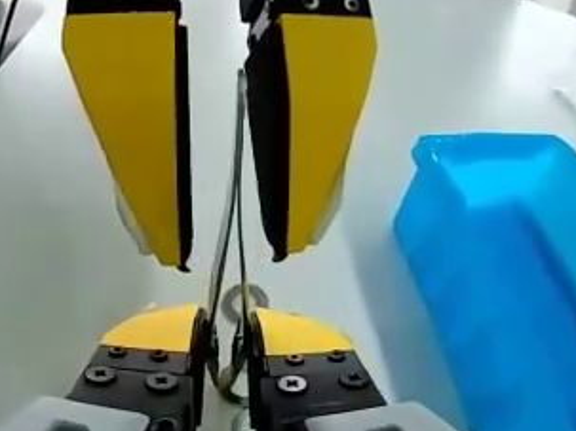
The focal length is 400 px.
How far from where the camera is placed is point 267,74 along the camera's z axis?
0.075m

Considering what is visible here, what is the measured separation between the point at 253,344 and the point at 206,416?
5.5 centimetres

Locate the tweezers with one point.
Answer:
[232,215]

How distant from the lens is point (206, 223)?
0.189m

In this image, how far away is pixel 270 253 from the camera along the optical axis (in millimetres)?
186

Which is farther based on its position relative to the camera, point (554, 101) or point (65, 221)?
point (554, 101)

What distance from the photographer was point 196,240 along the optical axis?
18.2 centimetres

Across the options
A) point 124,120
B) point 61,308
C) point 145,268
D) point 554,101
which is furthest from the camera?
point 554,101

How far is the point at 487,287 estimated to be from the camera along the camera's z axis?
0.450 feet

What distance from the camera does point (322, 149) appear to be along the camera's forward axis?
7.6 centimetres

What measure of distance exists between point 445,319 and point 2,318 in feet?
0.606

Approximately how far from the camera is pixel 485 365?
136 millimetres

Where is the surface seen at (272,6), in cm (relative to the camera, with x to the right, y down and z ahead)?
(-0.2, -4.0, 6.9)

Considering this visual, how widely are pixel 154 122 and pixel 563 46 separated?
0.753 m

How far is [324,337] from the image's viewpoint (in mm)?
101

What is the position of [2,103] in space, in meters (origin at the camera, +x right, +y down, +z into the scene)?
(-0.193, -0.068, 0.215)

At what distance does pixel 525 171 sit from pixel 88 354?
0.800ft

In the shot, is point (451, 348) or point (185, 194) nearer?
point (185, 194)
